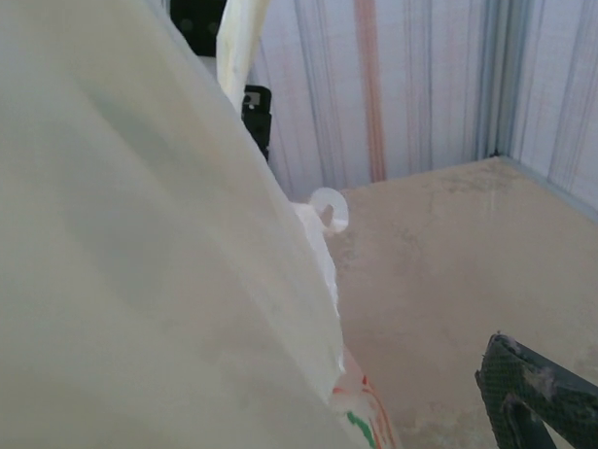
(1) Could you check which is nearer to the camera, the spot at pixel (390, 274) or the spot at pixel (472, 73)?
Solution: Of the spot at pixel (390, 274) and the spot at pixel (472, 73), the shallower in depth is the spot at pixel (390, 274).
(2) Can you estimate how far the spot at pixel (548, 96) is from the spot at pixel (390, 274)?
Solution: Measured point to point, the spot at pixel (390, 274) and the spot at pixel (548, 96) are 433 mm apart.
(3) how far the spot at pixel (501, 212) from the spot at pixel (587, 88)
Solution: From the spot at pixel (501, 212) to the spot at pixel (587, 88) it is 218 mm.
